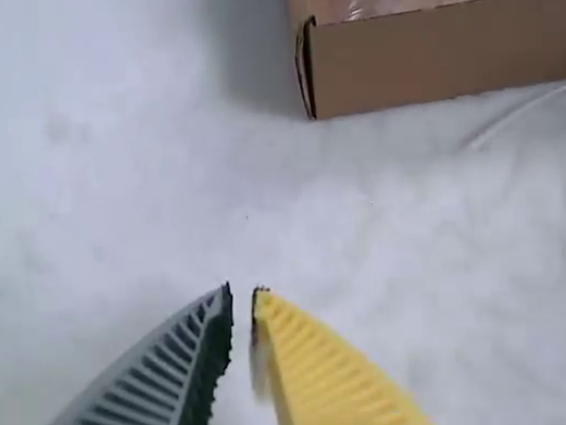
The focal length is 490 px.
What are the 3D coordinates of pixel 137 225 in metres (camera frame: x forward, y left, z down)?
(0.183, 0.055, 0.005)

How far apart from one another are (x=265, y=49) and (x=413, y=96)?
67mm

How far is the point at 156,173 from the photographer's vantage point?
0.192 meters

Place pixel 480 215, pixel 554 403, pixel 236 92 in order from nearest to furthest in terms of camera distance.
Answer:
1. pixel 554 403
2. pixel 480 215
3. pixel 236 92

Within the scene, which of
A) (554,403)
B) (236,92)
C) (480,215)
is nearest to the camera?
(554,403)

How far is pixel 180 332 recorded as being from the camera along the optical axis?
0.110 meters

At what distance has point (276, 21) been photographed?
0.719 feet

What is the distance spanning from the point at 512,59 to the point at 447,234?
6.6 centimetres

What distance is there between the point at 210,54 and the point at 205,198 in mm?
70

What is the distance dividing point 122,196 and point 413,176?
0.363 ft

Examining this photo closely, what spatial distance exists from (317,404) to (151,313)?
9.4 centimetres

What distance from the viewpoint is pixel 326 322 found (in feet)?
0.534

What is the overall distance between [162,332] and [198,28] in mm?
158

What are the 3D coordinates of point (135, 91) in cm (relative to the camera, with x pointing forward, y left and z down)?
(21.0, 6.4, -5.2)

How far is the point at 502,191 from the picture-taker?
0.578ft

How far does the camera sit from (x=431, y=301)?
0.533 ft

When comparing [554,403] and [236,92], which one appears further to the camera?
[236,92]

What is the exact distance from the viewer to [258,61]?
211mm

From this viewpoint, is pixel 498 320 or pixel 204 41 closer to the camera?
pixel 498 320

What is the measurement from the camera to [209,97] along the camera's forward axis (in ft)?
0.673

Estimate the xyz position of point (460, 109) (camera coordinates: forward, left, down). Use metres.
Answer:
(0.192, -0.068, -0.040)

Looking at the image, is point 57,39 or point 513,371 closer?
point 513,371

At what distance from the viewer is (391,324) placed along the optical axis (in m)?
0.160
